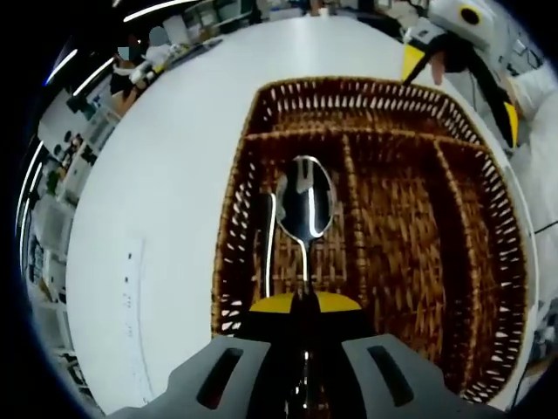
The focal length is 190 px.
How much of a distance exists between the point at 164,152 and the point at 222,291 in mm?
256

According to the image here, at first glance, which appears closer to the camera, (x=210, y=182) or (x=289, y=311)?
(x=289, y=311)

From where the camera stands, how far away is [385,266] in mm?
123

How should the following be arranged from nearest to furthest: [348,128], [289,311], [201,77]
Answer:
[289,311] < [348,128] < [201,77]

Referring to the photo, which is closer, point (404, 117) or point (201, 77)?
point (404, 117)

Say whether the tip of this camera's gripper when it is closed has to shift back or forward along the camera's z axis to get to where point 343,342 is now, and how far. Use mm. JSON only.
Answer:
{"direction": "back", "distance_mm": 68}

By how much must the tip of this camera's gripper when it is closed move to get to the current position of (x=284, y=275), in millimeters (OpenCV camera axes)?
(-6, -5, 8)

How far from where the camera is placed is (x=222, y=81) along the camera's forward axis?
0.294 meters

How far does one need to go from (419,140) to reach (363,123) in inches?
3.22

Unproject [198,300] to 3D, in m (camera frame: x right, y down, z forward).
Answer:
(-0.088, 0.077, 0.136)

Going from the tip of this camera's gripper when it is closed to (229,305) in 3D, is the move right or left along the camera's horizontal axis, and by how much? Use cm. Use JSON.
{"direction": "left", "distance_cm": 4.0}

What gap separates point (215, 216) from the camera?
0.543 ft

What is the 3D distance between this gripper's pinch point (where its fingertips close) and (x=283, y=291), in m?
0.010

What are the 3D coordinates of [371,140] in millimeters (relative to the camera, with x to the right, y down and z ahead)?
(60, -58, 130)

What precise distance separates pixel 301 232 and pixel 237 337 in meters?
0.085

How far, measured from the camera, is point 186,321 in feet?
0.423

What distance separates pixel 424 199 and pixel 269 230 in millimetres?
139

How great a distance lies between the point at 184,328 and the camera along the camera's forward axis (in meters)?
0.126

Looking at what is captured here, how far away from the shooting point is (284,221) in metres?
0.137

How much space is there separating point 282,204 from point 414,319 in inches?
5.47

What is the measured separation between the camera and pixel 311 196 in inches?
5.33

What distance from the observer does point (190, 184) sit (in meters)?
0.187

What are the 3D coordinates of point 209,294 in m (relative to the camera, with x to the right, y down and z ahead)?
(-0.076, 0.070, 0.138)

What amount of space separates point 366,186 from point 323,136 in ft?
0.184

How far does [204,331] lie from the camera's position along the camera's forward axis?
0.409 ft

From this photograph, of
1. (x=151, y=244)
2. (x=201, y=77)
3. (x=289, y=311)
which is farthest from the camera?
(x=201, y=77)

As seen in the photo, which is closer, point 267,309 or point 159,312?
point 267,309
